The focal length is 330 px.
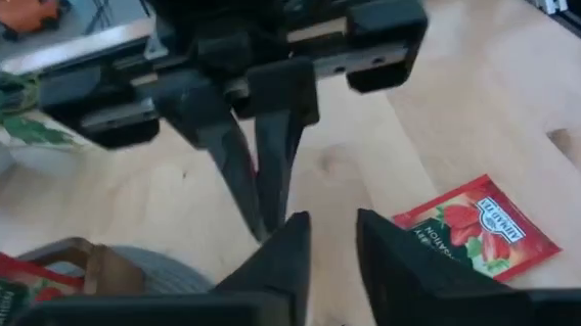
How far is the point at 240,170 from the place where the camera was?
0.148 m

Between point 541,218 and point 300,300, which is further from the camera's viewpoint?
point 541,218

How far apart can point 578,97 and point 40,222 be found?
48.5 cm

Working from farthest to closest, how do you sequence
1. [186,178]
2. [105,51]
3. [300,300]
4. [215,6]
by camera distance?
[105,51]
[186,178]
[215,6]
[300,300]

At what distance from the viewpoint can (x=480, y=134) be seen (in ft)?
0.848

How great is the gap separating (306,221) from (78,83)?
127 millimetres

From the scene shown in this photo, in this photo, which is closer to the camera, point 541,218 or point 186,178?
point 541,218

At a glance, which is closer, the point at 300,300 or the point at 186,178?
the point at 300,300

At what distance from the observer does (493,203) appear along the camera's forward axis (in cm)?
21.5

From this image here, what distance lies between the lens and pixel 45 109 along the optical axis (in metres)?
0.150

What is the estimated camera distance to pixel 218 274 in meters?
0.239

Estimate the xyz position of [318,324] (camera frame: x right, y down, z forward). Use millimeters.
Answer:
(17, 98, 200)

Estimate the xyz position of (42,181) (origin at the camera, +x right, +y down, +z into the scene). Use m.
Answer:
(-0.264, 0.020, 0.357)

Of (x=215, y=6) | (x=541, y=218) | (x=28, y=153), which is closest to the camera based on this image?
(x=215, y=6)

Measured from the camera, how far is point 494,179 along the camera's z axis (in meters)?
0.232

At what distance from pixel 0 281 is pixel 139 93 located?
13.8 centimetres

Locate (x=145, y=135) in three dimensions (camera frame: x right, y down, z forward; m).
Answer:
(-0.087, -0.017, 0.201)

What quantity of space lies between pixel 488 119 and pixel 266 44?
207 mm

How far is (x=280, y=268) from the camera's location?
67mm

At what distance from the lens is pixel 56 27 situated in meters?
2.750

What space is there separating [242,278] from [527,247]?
20.3cm

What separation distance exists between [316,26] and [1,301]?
39.1cm

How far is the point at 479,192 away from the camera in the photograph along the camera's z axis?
0.223 m
